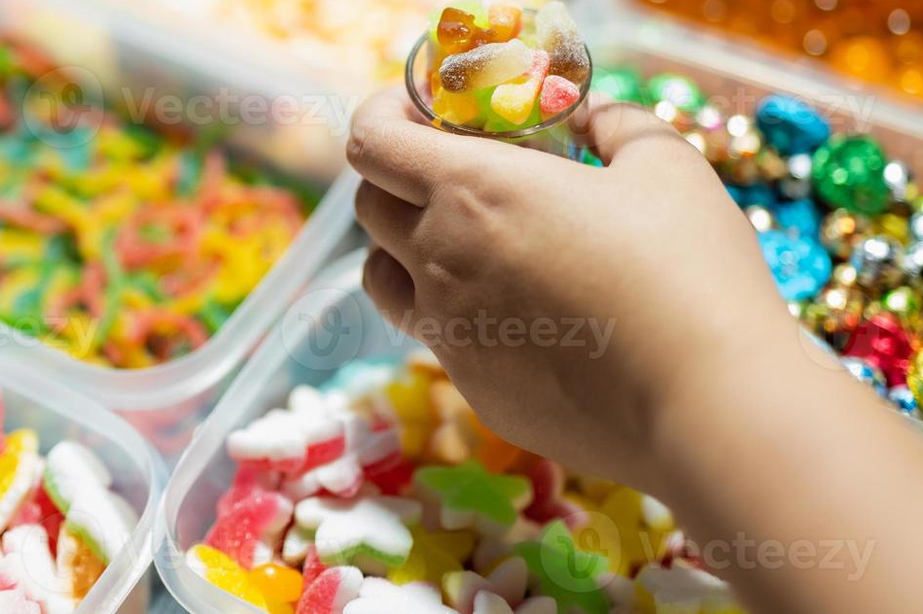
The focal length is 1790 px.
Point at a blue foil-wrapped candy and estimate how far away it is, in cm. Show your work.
Location: (791, 124)
Endpoints: (759, 108), (824, 142)
Apparent span = sqrt((824 - 759)^2 + (142 - 108)^2) = 73 px
True span: about 2.6 cm
Distance from the camera = focal length * true span / apparent span = 1790 * 2.6 / 73 = 63.8 cm
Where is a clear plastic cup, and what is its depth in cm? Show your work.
Location: (529, 137)
Endpoints: (406, 77), (585, 139)
Apparent span = sqrt((585 - 406)^2 + (139 - 77)^2) = 189 px
True span: about 5.4 cm
Distance from the camera = focal length * true span / apparent span = 1790 * 5.4 / 189 = 51.1 cm
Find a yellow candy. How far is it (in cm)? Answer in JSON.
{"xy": [10, 480], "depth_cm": 56.2}
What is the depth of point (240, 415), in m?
0.578
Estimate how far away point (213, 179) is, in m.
0.713
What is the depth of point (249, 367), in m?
0.588
